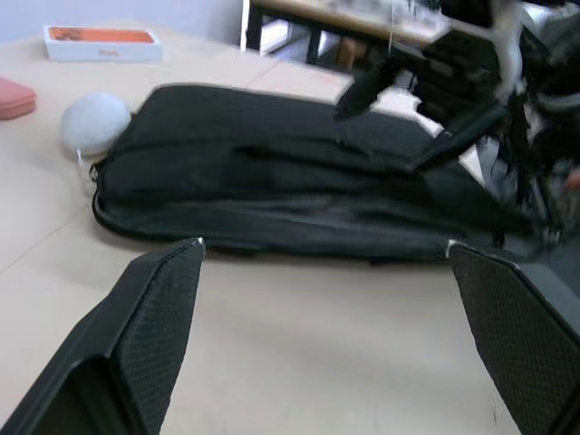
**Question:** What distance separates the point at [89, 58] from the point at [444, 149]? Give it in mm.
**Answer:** Approximately 588 mm

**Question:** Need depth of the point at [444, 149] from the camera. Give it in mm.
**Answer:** Approximately 246 mm

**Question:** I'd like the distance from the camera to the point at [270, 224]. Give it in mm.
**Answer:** Approximately 283 mm

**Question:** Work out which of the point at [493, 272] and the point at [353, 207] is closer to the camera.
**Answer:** The point at [493, 272]

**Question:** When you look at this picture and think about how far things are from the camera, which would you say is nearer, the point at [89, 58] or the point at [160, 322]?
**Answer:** The point at [160, 322]

